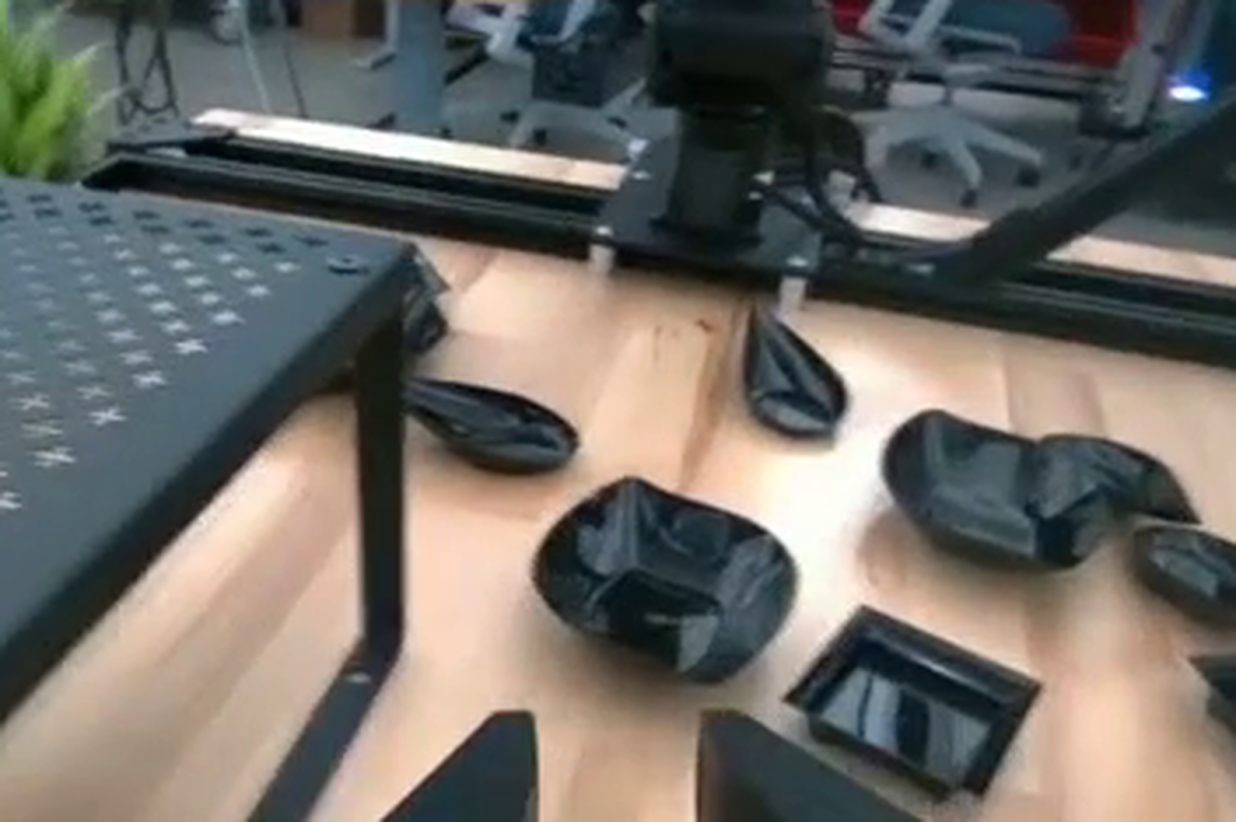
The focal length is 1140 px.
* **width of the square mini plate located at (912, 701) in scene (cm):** 6.1
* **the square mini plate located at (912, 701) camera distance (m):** 0.346
